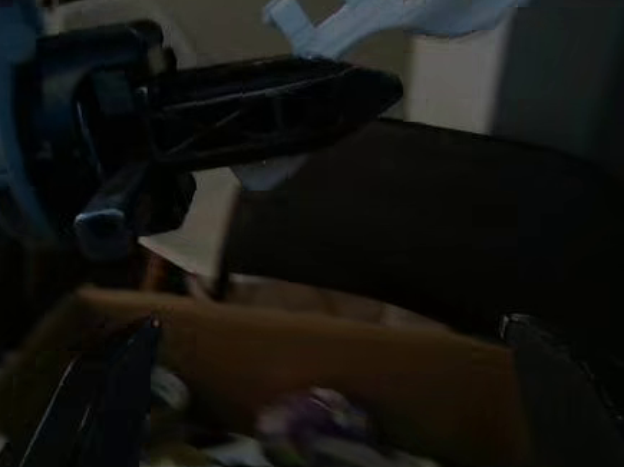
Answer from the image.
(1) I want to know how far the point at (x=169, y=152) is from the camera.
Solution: Roughly 171 mm.
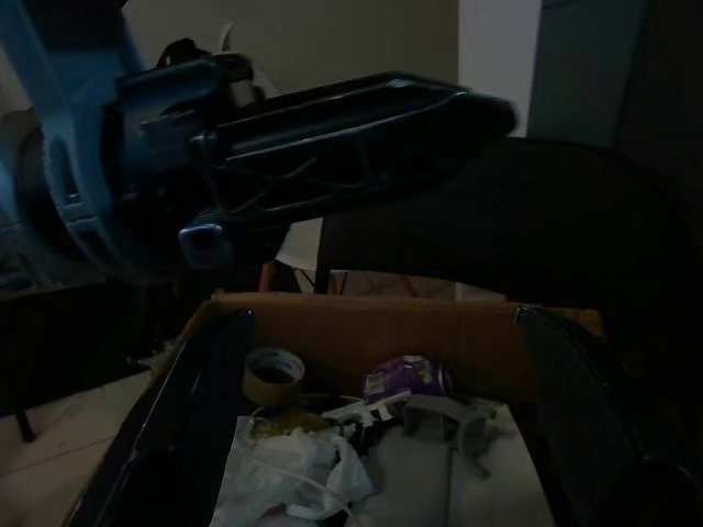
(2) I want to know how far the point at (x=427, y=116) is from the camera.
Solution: Roughly 103 mm.
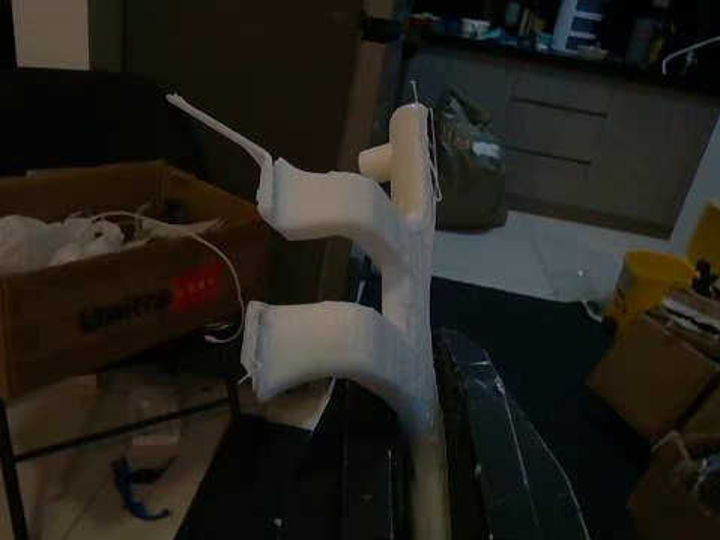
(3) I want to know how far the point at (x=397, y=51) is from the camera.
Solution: Roughly 1163 mm.
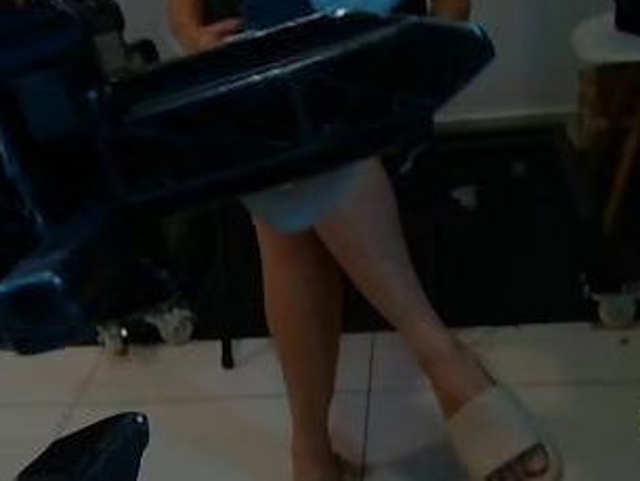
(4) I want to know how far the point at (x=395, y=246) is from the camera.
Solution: Roughly 1036 mm.
